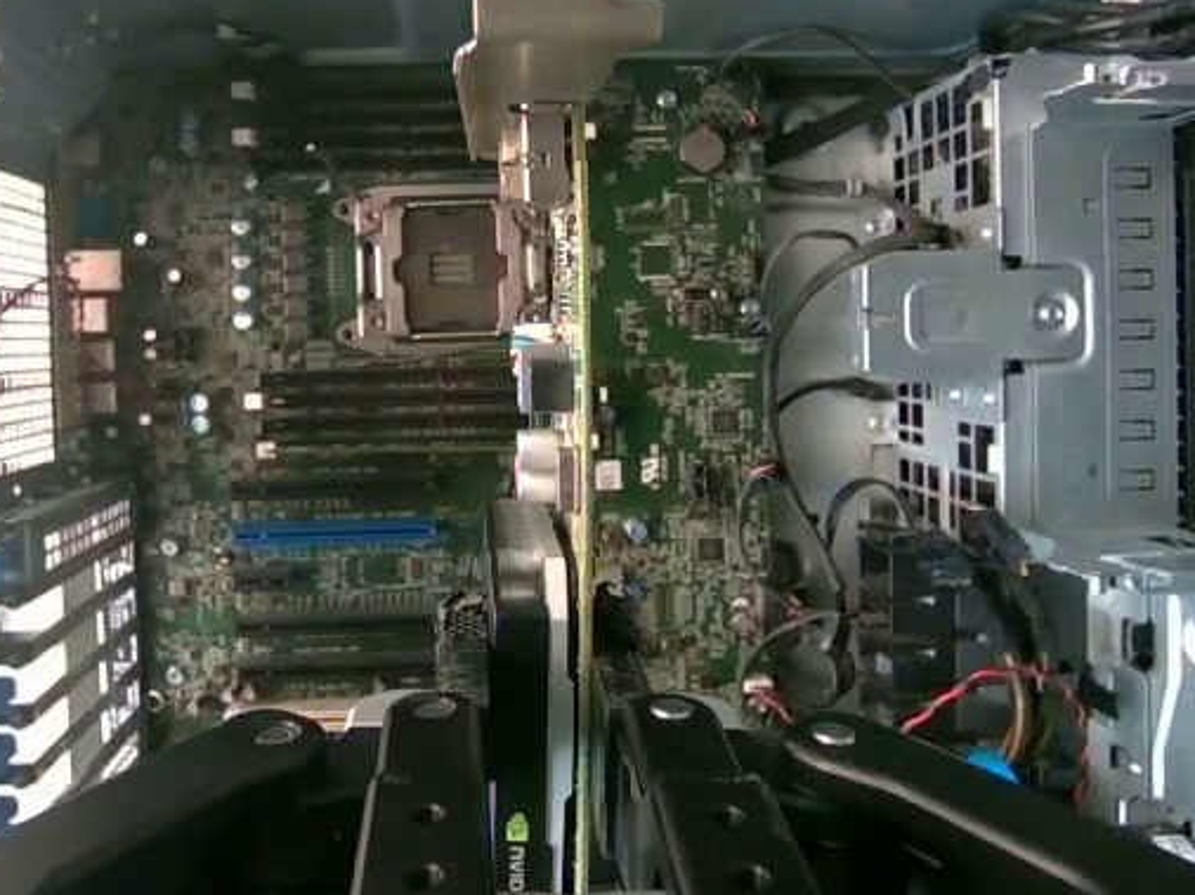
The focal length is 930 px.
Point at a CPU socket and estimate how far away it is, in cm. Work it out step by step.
Location: (452, 256)
Edges: (440, 184), (443, 340)
Apparent size = √((443 - 440)² + (340 - 184)²) = 156 px
Physical size ≈ 6.9 cm
Distance from the camera = focal length · physical size / apparent size = 930 · 6.9 / 156 = 41.1 cm
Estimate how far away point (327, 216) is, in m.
0.414
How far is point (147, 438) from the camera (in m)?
0.413
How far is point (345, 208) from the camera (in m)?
0.415
